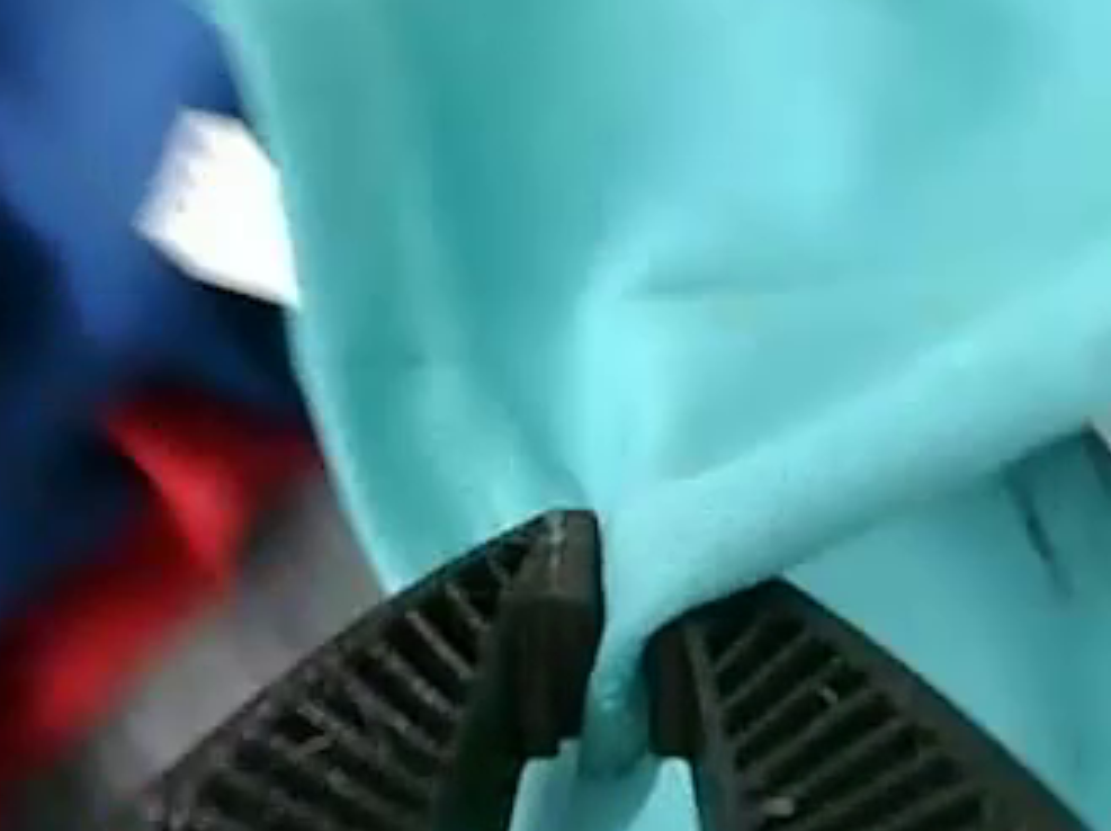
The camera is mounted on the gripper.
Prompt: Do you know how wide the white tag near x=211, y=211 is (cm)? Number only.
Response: 1.4

